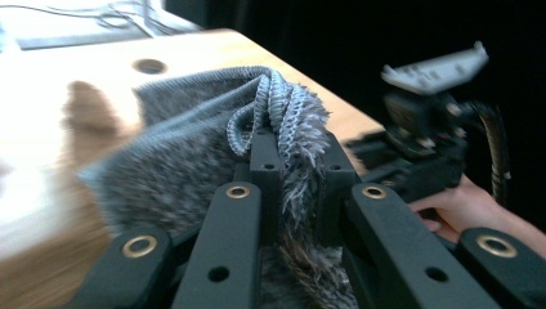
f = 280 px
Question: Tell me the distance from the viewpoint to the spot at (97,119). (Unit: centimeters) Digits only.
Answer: 31.7

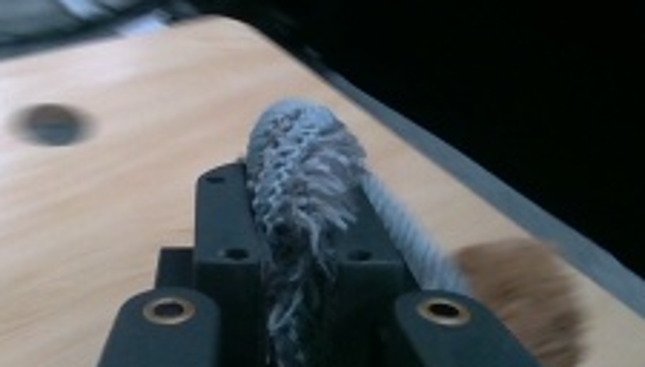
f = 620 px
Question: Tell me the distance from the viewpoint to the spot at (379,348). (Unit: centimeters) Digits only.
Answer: 8.4

